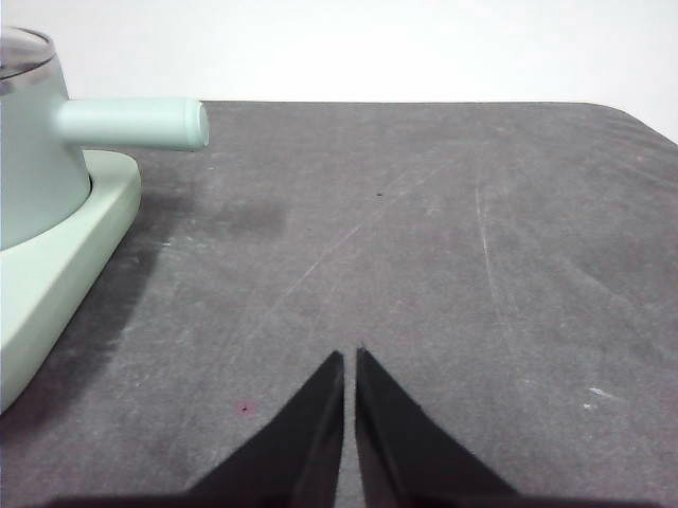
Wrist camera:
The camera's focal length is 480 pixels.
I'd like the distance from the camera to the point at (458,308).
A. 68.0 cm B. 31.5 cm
B
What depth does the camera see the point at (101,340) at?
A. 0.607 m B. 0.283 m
B
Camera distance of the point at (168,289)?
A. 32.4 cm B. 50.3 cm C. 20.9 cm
A
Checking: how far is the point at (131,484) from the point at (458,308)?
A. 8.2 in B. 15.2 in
A
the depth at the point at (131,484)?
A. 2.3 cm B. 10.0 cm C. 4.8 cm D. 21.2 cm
D
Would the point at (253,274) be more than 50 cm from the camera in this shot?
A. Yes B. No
B
